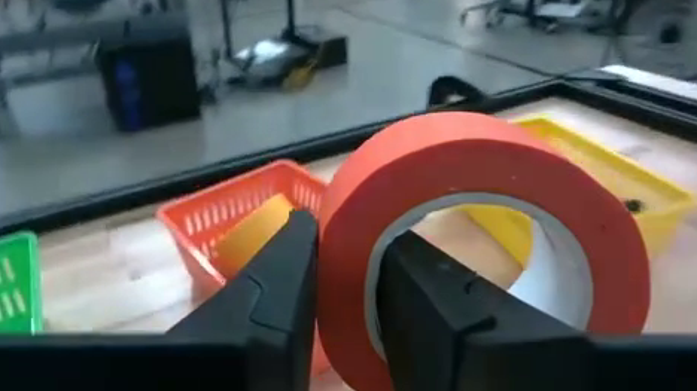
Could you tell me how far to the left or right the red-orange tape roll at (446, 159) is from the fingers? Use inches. Something like 0.6 inches right.
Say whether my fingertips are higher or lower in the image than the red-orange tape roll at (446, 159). In the image, the fingertips appear lower than the red-orange tape roll at (446, 159).
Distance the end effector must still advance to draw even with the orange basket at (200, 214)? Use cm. Still 22.0 centimetres.
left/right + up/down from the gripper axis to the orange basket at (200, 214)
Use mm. It's 83 millimetres left and 110 millimetres down.
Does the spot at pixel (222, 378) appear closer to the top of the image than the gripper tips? No.
